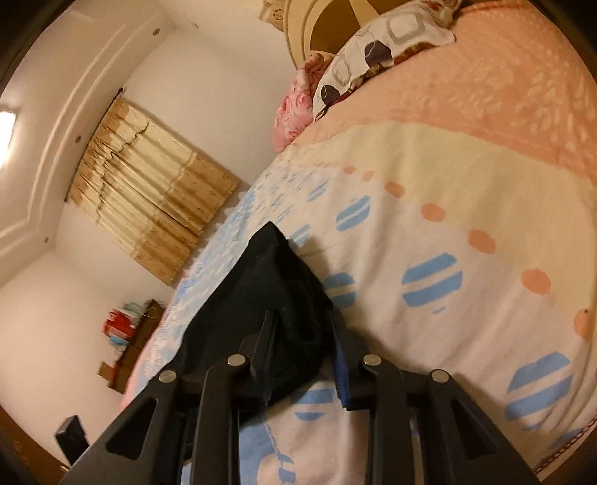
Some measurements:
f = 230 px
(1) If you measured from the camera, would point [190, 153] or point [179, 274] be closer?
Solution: point [190, 153]
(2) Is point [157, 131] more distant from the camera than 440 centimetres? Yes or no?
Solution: no
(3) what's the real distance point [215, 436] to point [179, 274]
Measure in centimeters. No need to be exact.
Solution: 279 centimetres
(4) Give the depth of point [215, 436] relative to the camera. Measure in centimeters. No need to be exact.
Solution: 4 centimetres
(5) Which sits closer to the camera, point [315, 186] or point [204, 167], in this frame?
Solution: point [315, 186]
